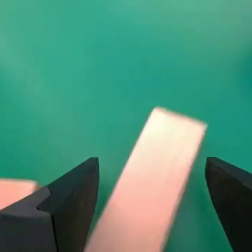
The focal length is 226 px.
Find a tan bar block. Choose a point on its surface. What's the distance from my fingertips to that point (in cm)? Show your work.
Where the fingertips would meet: at (152, 165), depth ≈ 10.9 cm
Tan bar block: at (149, 176), depth ≈ 11.0 cm
Forward = object depth - fingertip depth = 11.0 - 10.9 = 0.1 cm
Right of the fingertips ≈ -0.1 cm
Down from the fingertips ≈ 0.6 cm
Straight-line distance = sqrt(forward^2 + right^2 + down^2) = sqrt(0.1^2 + (-0.1)^2 + 0.6^2) = 0.6 cm
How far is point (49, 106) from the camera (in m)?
0.15
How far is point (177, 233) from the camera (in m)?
0.11
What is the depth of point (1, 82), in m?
0.16
